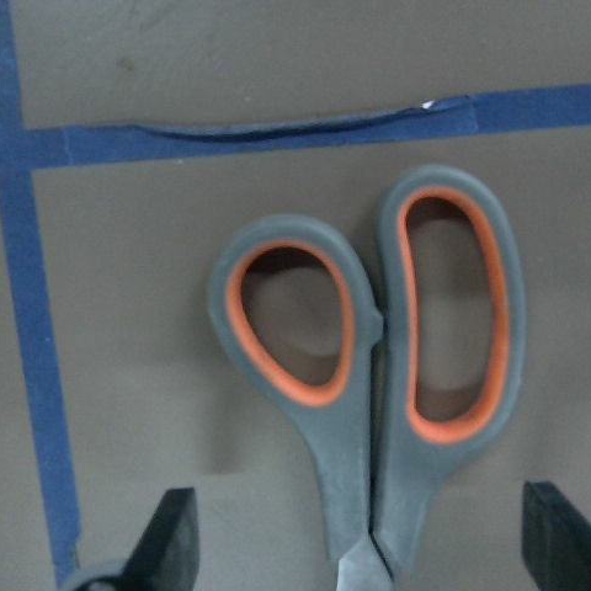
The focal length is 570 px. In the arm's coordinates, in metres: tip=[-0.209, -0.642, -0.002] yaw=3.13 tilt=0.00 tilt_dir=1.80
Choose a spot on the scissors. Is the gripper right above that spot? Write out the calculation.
Scissors: pixel (355, 456)
Going straight down, the gripper lands at: (356, 503)
Error right in the image: about -0.001 m
Error up in the image: about 0.018 m
Image right, in the arm's axes = (cos(yaw), sin(yaw)) = (cos(3.13), sin(3.13)) = (-1.000, 0.012)
Image up, in the arm's axes = (-sin(yaw), cos(yaw)) = (-0.012, -1.000)
Move = error right * image right + error up * image up = -0.001 * (-1.000, 0.012) + 0.018 * (-0.012, -1.000) = (0.001, -0.018) m
New position = tip + move = (-0.209, -0.642) + (0.001, -0.018) = (-0.208, -0.660) m
Length of the move = sqrt(0.001^2 + (-0.018)^2) = 0.018 m
Lined up (within 0.02 m)? 0.018 < 0.02, so yes
